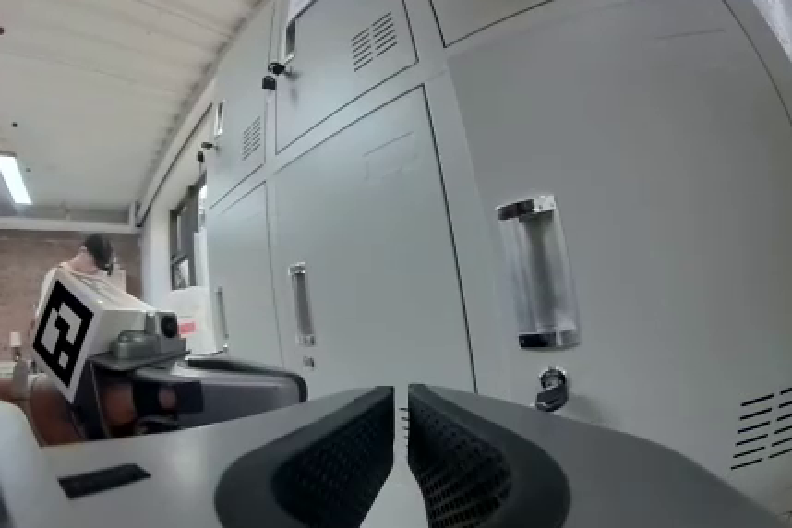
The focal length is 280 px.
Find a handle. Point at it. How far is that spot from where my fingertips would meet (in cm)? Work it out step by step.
Where the fingertips would meet: at (395, 375), depth: about 10.7 cm
Handle: at (540, 272), depth: about 18.6 cm
Forward = object depth - fingertip depth = 18.6 - 10.7 = 7.9 cm
Right of the fingertips: about 9.7 cm
Down from the fingertips: about -3.3 cm
Distance = sqrt(forward^2 + right^2 + down^2) = sqrt(7.9^2 + 9.7^2 + (-3.3)^2) = 12.9 cm
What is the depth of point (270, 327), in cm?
38.7
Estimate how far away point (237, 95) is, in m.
0.499
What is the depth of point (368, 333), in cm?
28.6
